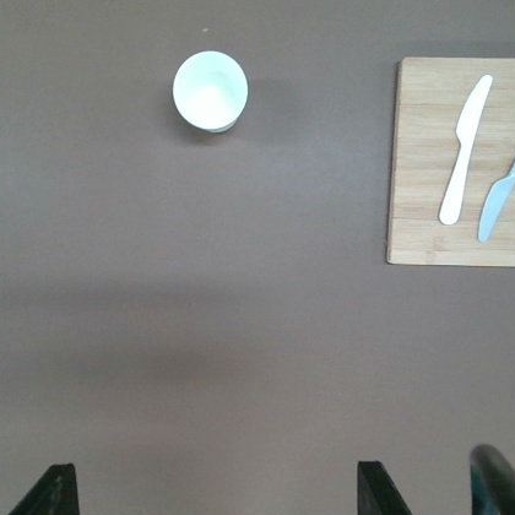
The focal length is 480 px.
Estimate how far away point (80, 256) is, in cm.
59.7
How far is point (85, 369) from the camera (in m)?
0.621
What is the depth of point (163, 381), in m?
0.622
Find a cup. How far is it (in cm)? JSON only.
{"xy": [211, 82], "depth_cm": 51.7}
